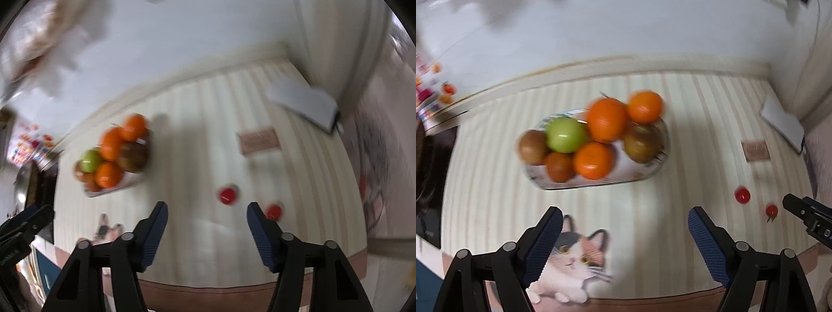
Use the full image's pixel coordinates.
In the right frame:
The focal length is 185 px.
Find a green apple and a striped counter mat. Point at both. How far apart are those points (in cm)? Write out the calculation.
Green apple: pixel (564, 134), depth ≈ 26.6 cm
Striped counter mat: pixel (683, 122), depth ≈ 35.7 cm
Offset across the image ≈ 21.3 cm
Depth offset = 35.7 − 26.6 = 9.1 cm
Straight-line distance = √(offset across the image² + depth offset²) = √(21.3² + 9.1²) = 23.2 cm
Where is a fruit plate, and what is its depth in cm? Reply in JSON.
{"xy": [653, 169], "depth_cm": 29.7}
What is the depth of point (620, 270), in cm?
25.9
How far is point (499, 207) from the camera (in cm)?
31.3
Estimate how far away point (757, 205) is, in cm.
27.7
